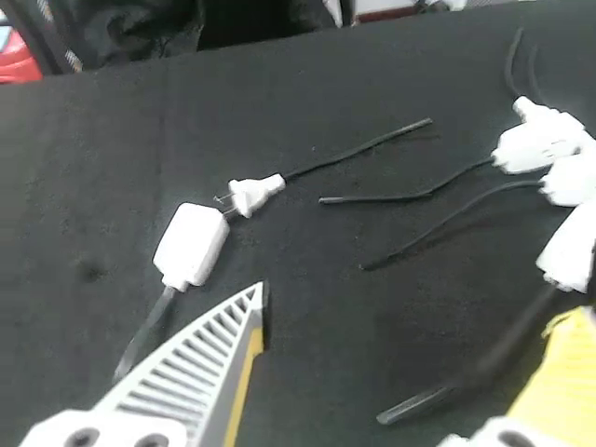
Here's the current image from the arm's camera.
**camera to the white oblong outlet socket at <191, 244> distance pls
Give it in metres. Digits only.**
0.285

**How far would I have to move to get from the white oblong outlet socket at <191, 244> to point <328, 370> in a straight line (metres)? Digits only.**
0.120

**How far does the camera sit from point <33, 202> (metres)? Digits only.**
0.345

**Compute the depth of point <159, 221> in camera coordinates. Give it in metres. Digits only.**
0.320

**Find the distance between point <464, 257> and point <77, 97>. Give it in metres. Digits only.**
0.388

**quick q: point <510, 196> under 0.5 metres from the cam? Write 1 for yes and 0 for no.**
1

